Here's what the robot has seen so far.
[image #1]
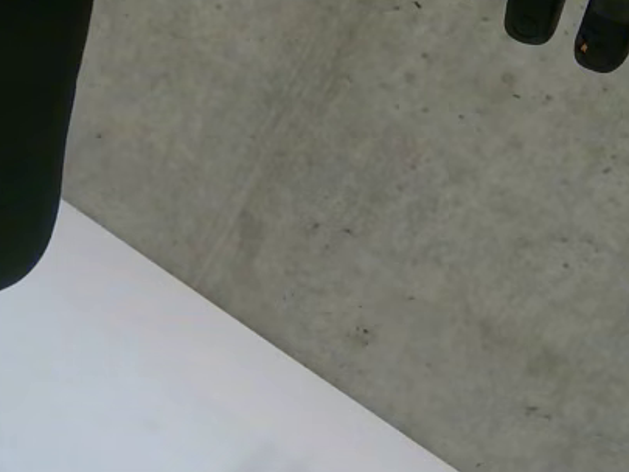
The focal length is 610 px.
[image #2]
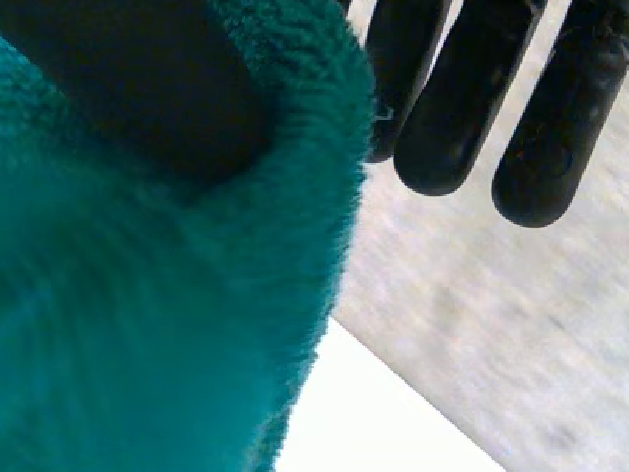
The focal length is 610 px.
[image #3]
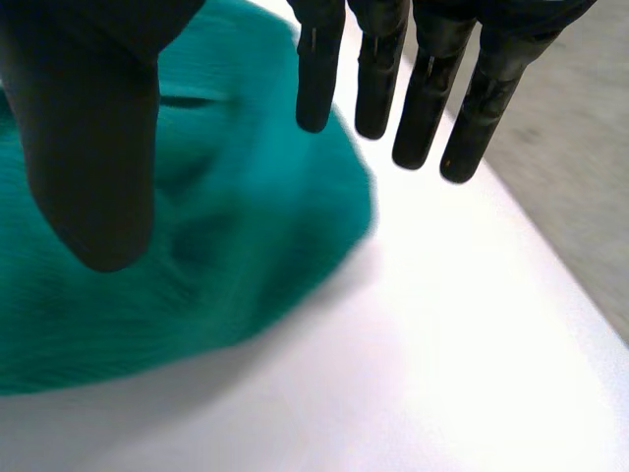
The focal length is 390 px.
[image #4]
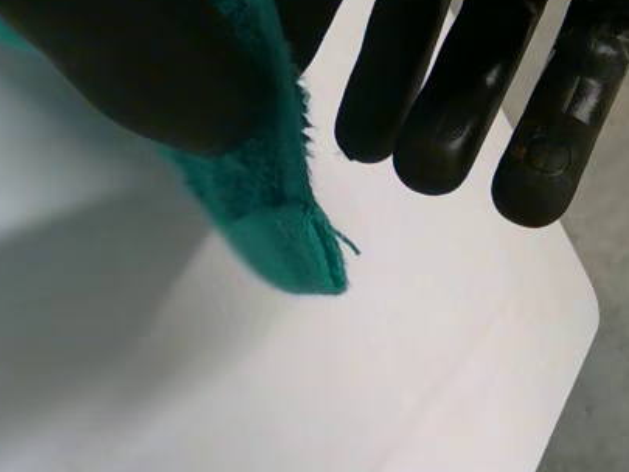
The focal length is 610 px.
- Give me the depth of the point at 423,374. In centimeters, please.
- 46.6 cm
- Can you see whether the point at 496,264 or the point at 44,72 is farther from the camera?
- the point at 496,264
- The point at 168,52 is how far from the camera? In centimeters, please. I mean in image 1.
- 75.3 cm
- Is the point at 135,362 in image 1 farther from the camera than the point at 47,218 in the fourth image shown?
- yes
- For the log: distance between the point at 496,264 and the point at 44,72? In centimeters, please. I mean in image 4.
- 44.4 cm
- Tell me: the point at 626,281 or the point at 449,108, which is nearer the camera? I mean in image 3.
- the point at 626,281
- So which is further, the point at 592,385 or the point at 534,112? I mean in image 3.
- the point at 534,112
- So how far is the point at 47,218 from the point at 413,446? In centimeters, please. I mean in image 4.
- 28.7 cm
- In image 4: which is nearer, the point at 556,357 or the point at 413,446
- the point at 413,446
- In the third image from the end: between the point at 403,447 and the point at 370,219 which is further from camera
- the point at 370,219
